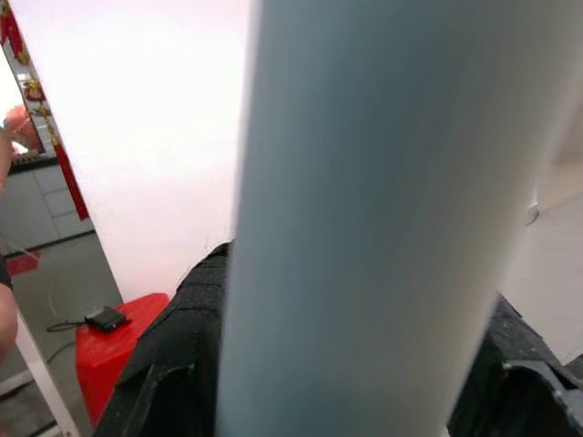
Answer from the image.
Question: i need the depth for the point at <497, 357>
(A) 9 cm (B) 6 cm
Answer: (B)

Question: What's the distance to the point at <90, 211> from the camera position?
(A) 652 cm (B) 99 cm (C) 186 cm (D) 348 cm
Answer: (B)

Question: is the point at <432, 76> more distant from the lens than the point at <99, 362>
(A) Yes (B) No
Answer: (B)

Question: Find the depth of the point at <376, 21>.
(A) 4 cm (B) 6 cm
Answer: (A)

